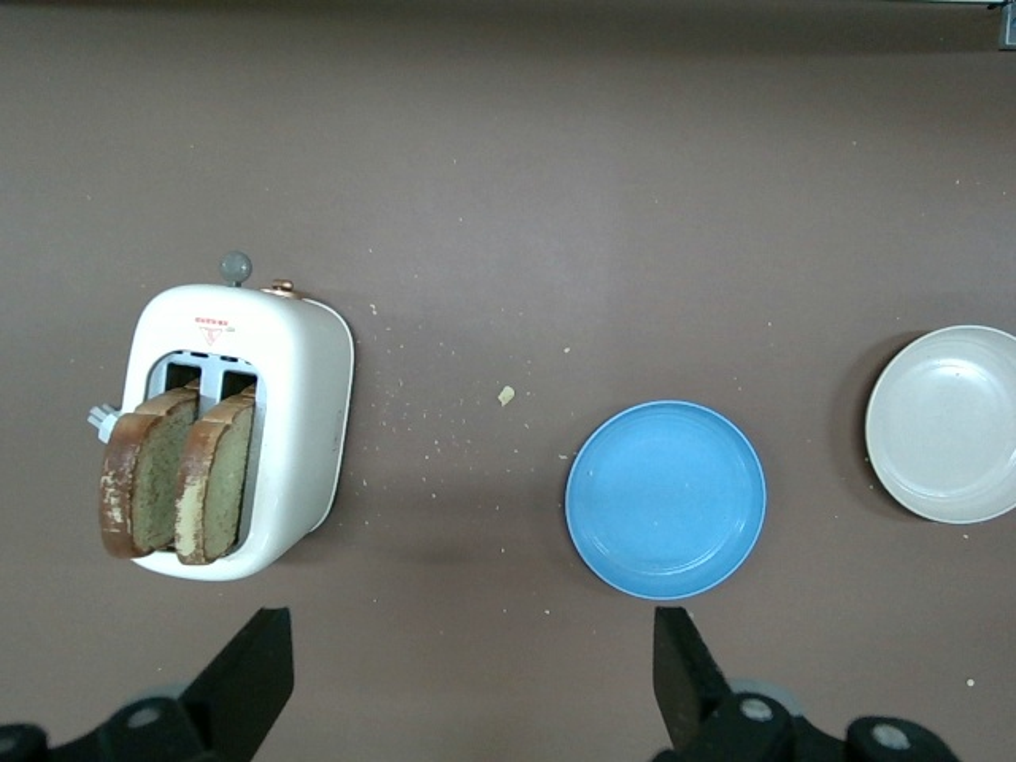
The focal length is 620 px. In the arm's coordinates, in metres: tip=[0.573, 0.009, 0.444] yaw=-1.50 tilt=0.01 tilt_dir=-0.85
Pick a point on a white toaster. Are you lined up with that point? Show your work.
White toaster: pixel (302, 397)
Going straight down, the gripper lands at: (500, 412)
Offset right in the image ≈ -0.147 m
Offset up in the image ≈ 0.032 m
Image right, in the arm's axes = (cos(yaw), sin(yaw)) = (cos(-1.50), sin(-1.50)) = (0.071, -0.997)
Image up, in the arm's axes = (-sin(yaw), cos(yaw)) = (0.997, 0.071)
Move = offset right · image right + offset up · image up = -0.147 · (0.071, -0.997) + 0.032 · (0.997, 0.071) = (0.021, 0.149) m
Goal = tip + move = (0.573, 0.009) + (0.021, 0.149) = (0.594, 0.158) m
Length of the move = √(0.021² + 0.149²) = 0.150 m
Lined up (within 0.02 m)? 0.150 ≥ 0.02, so no
